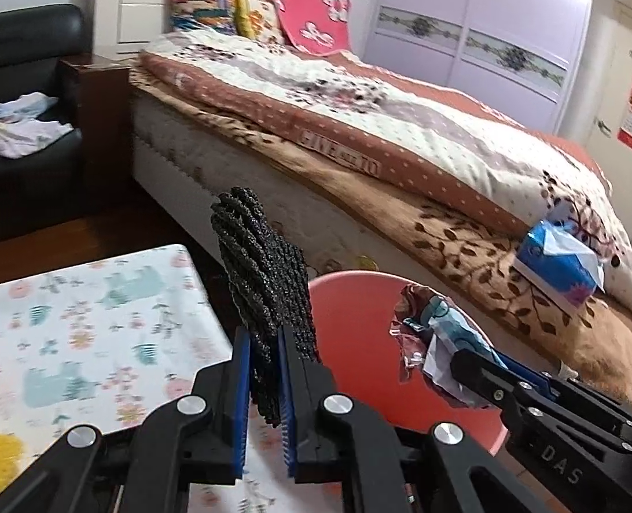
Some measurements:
The depth of pixel column 319, row 124 is 67.8 cm.
Looking at pixel column 228, row 236 and pixel column 431, row 380, the one further back is pixel column 431, row 380.
Along the camera's viewing axis, pixel column 440, row 152 is 58.6 cm out.
Pixel column 296, row 421 lies at roughly 7.9 cm from the camera.
The estimated distance from pixel column 167, row 417 to pixel column 228, row 236 is 8.3 cm.
Pixel column 306, row 397 appears at a camera distance of 8.8 cm.
distance from pixel column 319, row 124 to pixel column 296, row 421 is roughly 67.1 cm
The picture puts pixel column 167, row 417 at a depth of 7.0 cm.
